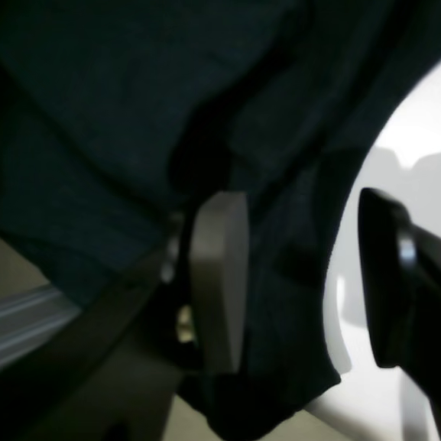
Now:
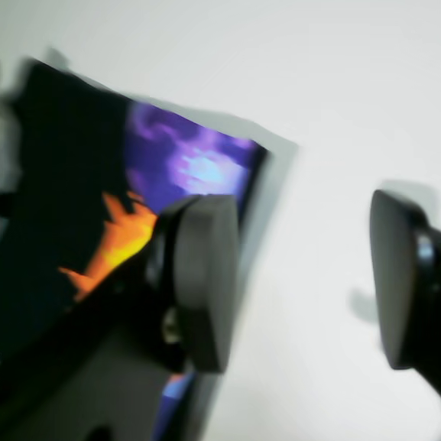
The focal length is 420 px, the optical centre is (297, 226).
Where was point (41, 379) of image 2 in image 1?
on the gripper
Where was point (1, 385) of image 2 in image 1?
on the gripper
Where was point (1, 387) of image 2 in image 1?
on the gripper
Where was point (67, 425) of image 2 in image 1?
on the gripper
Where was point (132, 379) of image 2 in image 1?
on the gripper
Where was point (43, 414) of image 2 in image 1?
on the gripper
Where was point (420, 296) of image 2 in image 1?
on the gripper
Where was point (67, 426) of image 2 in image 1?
on the gripper
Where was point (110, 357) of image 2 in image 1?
on the gripper
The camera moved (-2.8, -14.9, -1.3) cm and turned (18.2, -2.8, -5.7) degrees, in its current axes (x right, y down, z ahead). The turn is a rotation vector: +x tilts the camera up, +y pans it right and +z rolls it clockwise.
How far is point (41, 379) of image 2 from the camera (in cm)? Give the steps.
Same point in image 1: it moves with the camera, so can't triangulate
Estimated depth ≈ 5.7 cm
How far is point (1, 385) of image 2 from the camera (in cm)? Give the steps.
Same point in image 1: it moves with the camera, so can't triangulate
Estimated depth ≈ 5.6 cm
